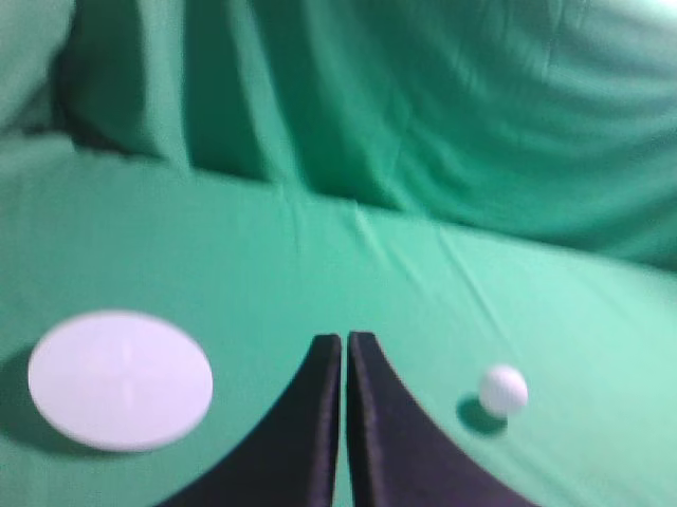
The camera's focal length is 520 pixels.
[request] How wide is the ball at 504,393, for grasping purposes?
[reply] 3.9 cm.
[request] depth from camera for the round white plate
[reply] 34.7 cm.
